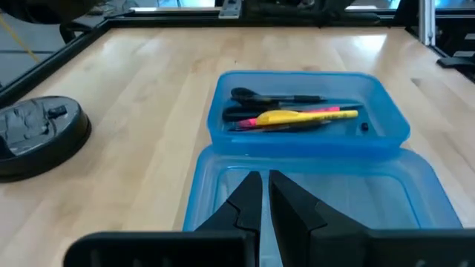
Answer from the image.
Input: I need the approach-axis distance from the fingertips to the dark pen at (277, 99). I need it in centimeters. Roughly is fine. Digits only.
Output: 25
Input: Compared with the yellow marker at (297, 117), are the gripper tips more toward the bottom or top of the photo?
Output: bottom
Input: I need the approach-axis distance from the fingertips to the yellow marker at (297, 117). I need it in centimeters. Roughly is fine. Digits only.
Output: 21
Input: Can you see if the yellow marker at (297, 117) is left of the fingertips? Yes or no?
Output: no
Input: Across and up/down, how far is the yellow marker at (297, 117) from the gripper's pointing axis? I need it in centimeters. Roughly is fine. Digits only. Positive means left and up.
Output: -7, -3
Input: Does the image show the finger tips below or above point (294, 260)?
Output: above
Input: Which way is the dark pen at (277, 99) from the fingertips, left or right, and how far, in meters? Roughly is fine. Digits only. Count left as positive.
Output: -0.04
